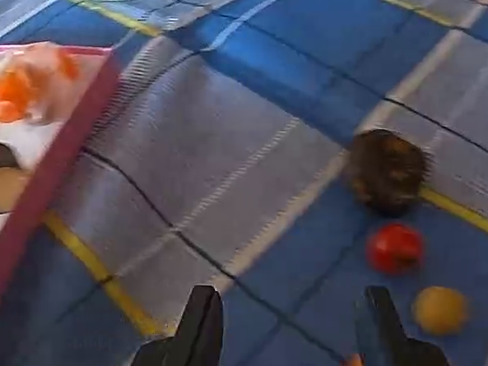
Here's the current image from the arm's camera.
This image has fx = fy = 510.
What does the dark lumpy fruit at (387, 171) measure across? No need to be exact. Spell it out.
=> four centimetres
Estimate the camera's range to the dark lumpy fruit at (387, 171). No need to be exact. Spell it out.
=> twenty-six centimetres
